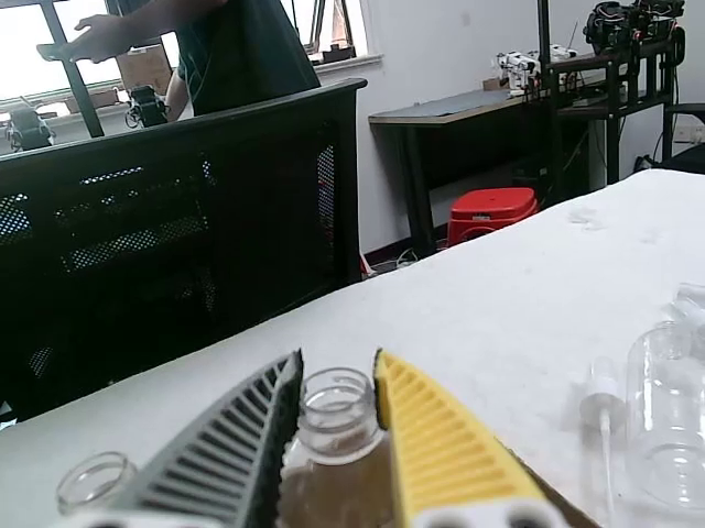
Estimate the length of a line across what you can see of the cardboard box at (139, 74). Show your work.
Physical span ~ 18.0 cm
Opposite edges: (122, 78), (169, 67)
Apparent span = sqrt((169 - 122)**2 + (78 - 67)**2) = 48 px
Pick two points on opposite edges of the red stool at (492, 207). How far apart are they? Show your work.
Physical span ~ 30.8 cm
Opposite edges: (450, 222), (533, 193)
Apparent span = sqrt((533 - 450)**2 + (222 - 193)**2) = 88 px
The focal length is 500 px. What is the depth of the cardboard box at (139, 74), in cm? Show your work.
Distance from the camera = focal length * physical span / apparent span = 500 * 18.0 / 48 = 187.5 cm
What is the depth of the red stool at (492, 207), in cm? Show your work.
Distance from the camera = focal length * physical span / apparent span = 500 * 30.8 / 88 = 175.0 cm
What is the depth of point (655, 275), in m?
0.399
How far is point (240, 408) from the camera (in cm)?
10.7
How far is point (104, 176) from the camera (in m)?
0.451
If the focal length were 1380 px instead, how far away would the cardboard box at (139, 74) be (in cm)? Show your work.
Distance from the camera = focal length * physical span / apparent span = 1380 * 18.0 / 48 = 517.5 cm
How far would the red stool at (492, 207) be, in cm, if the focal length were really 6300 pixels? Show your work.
Distance from the camera = focal length * physical span / apparent span = 6300 * 30.8 / 88 = 2205.0 cm
